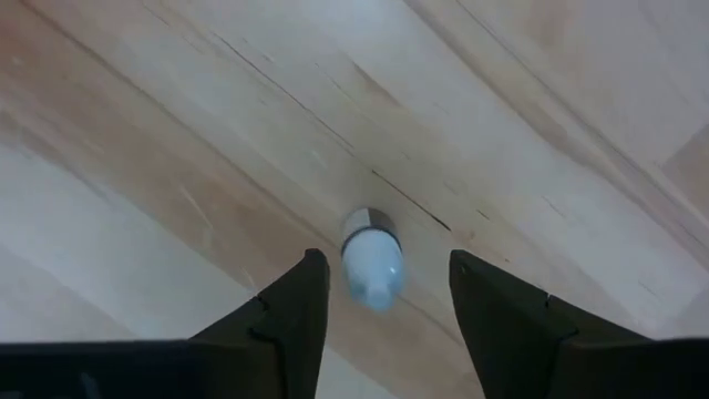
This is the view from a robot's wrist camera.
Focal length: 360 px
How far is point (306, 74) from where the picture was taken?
Around 12.0 cm.
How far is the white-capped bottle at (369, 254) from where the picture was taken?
Around 10.1 cm.
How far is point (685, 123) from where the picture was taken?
Around 12.4 cm.
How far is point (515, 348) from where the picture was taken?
Around 7.1 cm.
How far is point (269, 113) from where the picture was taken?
Around 12.3 cm.
